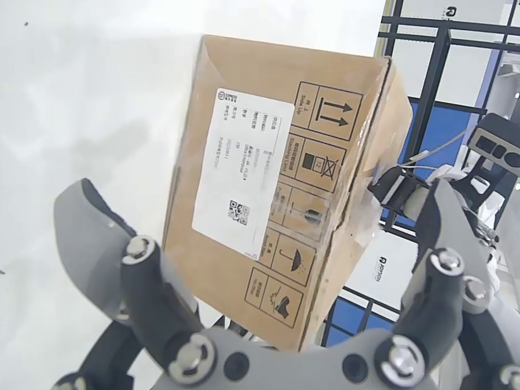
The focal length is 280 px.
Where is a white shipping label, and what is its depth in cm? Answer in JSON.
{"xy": [248, 131], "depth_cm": 21.3}
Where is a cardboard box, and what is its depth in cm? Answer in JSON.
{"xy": [274, 216], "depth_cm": 21.5}
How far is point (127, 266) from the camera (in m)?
0.073
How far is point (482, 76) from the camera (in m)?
2.497
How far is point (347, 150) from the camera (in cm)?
18.4
